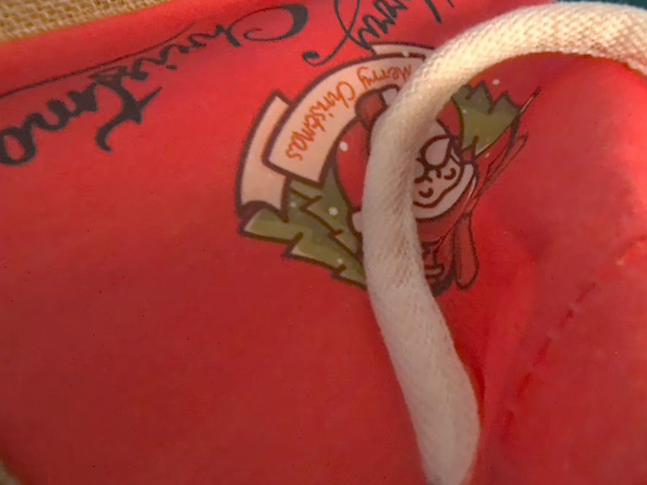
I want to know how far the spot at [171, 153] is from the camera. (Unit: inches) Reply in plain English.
The spot at [171, 153] lies at roughly 7.0 in from the camera.
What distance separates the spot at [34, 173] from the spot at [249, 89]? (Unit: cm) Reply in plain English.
The actual distance between the spot at [34, 173] and the spot at [249, 89] is close to 6.7 cm.
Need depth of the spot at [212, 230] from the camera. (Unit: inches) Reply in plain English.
The depth of the spot at [212, 230] is 6.8 in.
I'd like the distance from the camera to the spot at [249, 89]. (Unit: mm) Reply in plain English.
The estimated depth of the spot at [249, 89] from the camera is 187 mm.
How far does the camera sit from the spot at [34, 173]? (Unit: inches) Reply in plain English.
The camera is separated from the spot at [34, 173] by 7.0 in.
